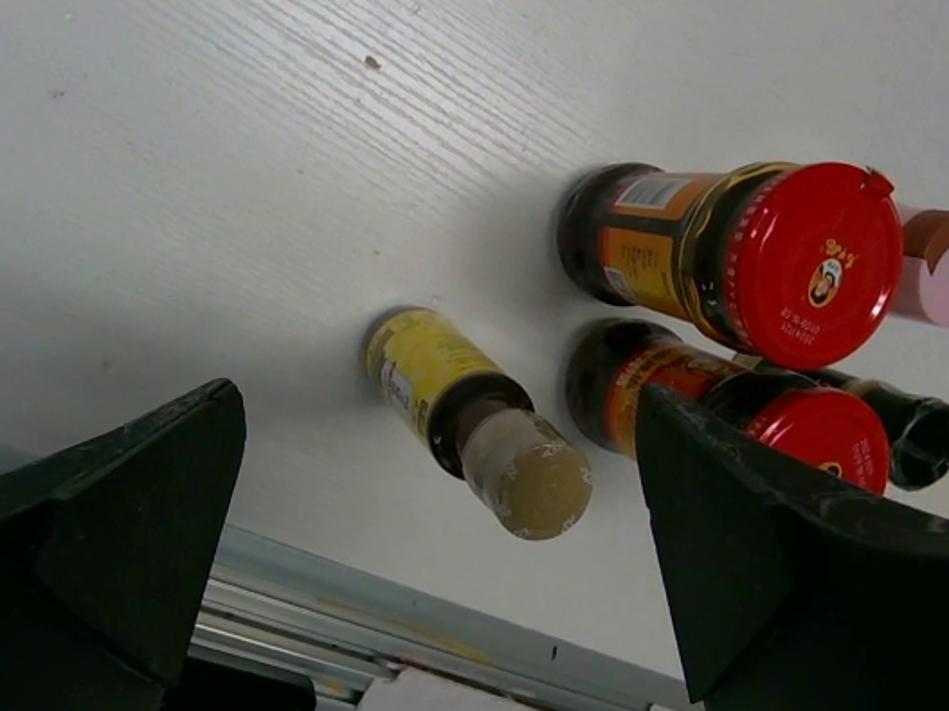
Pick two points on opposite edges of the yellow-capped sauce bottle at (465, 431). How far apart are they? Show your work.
True size ≈ 3.4 cm
Edge pixels: (437, 460), (515, 382)
Apparent size = sqrt((515 - 437)^2 + (460 - 382)^2) = 110 px
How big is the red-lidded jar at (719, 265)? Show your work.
True size ≈ 13.6 cm
Edge pixels: (564, 265), (901, 265)
Apparent size = 901 - 564 = 337 px
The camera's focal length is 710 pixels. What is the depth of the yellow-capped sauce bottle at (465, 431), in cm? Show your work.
Distance from the camera = focal length * true size / apparent size = 710 * 3.4 / 110 = 21.9 cm
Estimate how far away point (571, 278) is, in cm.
33.1
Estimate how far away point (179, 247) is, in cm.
28.4
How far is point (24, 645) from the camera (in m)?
0.076
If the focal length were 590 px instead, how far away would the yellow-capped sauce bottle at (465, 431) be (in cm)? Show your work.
Distance from the camera = focal length * true size / apparent size = 590 * 3.4 / 110 = 18.2 cm
